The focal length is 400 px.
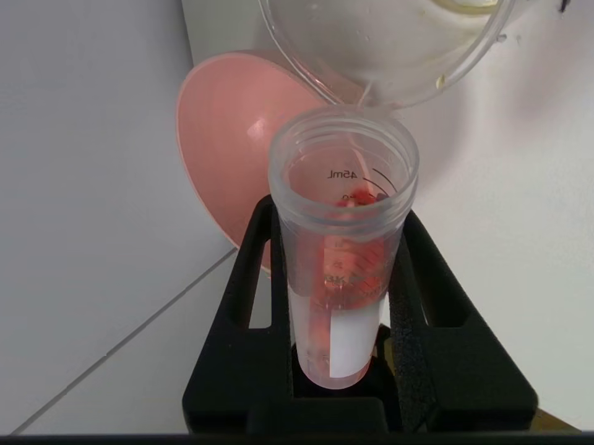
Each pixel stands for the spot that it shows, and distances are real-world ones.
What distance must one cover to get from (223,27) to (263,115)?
2.91 inches

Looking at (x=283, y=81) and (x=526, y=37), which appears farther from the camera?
(x=283, y=81)

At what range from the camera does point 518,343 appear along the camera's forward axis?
28.7cm

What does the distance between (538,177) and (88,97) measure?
0.934 ft

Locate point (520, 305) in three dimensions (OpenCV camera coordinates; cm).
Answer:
(15.2, 5.7, 26.9)

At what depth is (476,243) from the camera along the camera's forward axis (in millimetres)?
263

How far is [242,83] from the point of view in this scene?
0.807ft

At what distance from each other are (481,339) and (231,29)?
0.908 ft

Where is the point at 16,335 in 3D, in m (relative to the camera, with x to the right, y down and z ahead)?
(-0.203, 0.082, 0.288)

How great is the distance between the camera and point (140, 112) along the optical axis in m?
0.306

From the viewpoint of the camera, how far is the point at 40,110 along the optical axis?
0.249 metres

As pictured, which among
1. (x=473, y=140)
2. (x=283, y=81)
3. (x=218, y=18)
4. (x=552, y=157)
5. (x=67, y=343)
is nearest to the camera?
(x=552, y=157)

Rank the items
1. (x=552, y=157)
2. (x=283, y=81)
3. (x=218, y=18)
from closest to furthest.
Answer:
(x=552, y=157), (x=283, y=81), (x=218, y=18)

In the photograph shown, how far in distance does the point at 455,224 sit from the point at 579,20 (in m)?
0.132

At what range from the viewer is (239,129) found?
282 millimetres

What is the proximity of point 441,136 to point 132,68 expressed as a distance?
0.220 meters

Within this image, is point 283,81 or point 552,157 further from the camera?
point 283,81

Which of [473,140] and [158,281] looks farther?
[158,281]

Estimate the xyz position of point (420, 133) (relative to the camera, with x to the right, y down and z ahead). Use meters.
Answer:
(0.076, -0.055, 0.243)

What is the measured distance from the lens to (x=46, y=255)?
0.286m

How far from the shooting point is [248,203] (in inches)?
11.81

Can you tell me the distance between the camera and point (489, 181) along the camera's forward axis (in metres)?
0.233

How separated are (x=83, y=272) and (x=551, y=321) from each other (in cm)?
34.1
